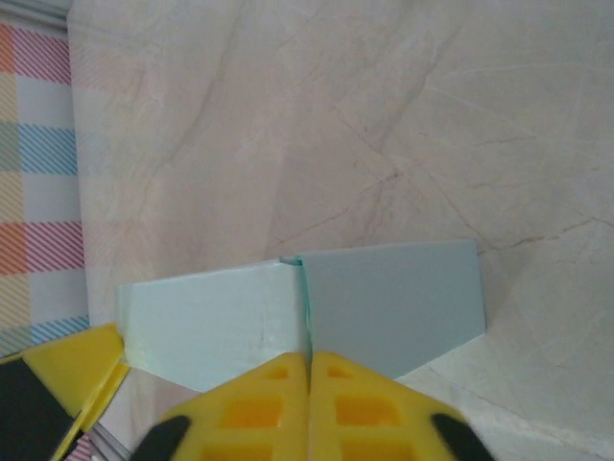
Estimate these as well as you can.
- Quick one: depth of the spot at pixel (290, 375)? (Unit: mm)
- Around 79 mm.
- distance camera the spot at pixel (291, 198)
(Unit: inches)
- About 9.7 in from the camera.
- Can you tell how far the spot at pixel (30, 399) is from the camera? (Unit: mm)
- Close to 160 mm.
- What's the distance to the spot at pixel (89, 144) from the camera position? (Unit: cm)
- The depth is 59.3 cm.
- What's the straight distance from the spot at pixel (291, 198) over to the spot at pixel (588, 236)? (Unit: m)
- Somewhere around 0.160 m.
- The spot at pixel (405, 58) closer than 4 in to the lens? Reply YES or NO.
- NO
